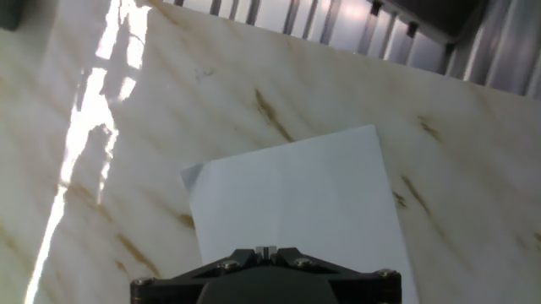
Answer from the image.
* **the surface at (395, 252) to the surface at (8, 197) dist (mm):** 428
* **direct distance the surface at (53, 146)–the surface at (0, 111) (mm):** 75
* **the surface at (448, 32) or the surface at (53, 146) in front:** surface at (448, 32)
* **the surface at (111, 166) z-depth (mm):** 418
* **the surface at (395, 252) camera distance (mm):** 388
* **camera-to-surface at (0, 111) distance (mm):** 429
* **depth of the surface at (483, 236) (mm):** 378
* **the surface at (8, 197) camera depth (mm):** 433
